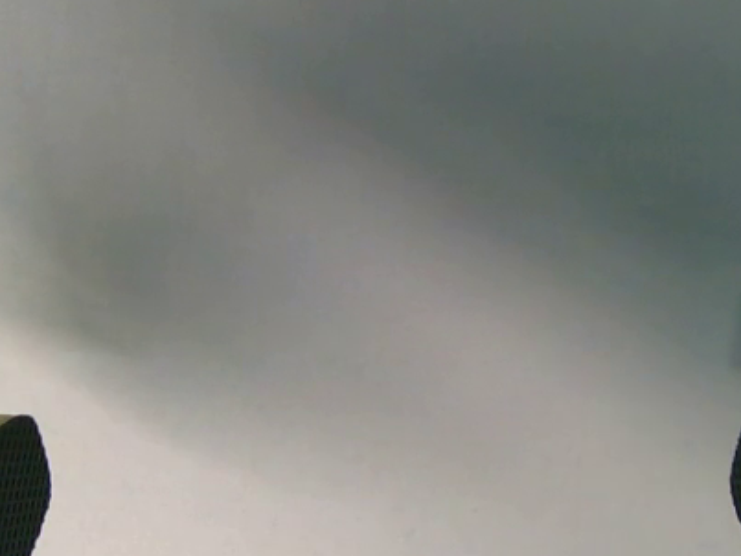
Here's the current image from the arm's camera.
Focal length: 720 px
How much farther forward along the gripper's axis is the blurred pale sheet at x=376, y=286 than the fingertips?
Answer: 1.7 cm
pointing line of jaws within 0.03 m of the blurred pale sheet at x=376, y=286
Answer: Yes
